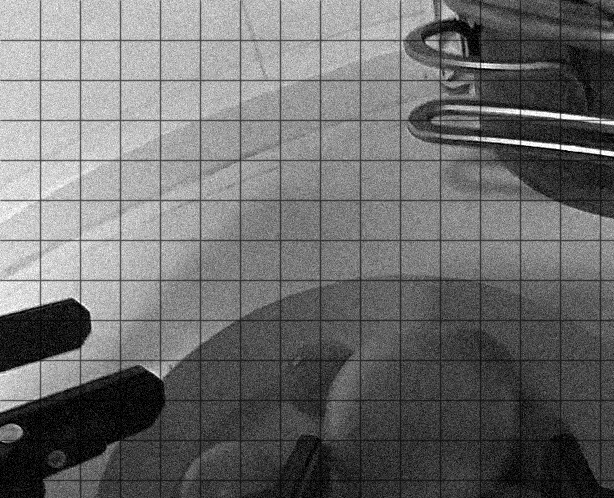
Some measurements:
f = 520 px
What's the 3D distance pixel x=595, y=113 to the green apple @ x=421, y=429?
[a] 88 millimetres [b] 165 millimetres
b

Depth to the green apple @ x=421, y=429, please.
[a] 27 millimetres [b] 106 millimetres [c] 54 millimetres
b

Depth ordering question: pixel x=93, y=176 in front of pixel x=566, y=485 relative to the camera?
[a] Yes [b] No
b

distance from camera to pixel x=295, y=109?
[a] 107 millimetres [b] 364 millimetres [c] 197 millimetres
b

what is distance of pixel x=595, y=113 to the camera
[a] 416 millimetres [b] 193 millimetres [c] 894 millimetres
b

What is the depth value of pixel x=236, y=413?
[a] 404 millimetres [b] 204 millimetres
b

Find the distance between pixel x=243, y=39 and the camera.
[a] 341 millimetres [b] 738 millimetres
a

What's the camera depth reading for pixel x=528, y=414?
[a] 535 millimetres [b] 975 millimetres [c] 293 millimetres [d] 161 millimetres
d

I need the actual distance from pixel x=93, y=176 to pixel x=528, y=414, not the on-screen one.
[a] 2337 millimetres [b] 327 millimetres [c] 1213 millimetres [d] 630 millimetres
b

